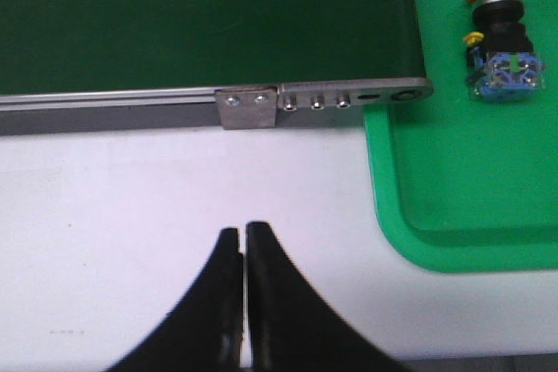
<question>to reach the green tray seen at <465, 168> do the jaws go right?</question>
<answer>Yes</answer>
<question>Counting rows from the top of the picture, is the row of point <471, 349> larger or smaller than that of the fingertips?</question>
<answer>The row number is larger for point <471, 349>.</answer>
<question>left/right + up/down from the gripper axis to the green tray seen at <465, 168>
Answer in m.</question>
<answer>Shift 0.135 m to the right and 0.058 m down.</answer>
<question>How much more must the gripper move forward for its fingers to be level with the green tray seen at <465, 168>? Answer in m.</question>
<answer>Close to 0.178 m.</answer>
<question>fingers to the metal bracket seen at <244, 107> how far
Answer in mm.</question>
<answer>About 158 mm straight-line.</answer>
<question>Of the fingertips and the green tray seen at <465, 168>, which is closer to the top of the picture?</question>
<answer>The green tray seen at <465, 168> is closer to the top edge than the fingertips.</answer>
